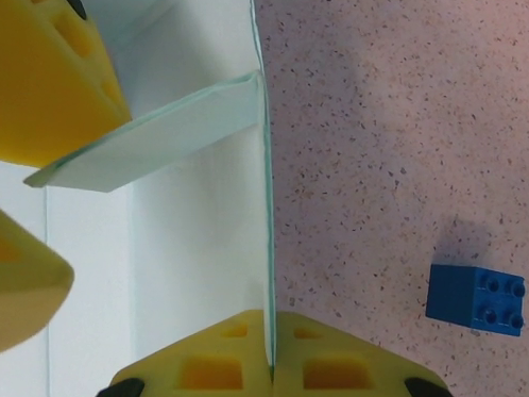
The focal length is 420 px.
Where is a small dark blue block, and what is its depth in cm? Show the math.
Location: (479, 298)
Edges: (471, 327), (482, 268)
Span in pixels = sqrt((482 - 471)^2 + (327 - 268)^2) = 60 px
Actual span ≈ 3.1 cm
Depth = focal length * actual span / span in pixels = 420 * 3.1 / 60 = 21.7 cm
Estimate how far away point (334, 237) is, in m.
0.241
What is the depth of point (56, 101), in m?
0.092
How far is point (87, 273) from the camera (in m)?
0.185
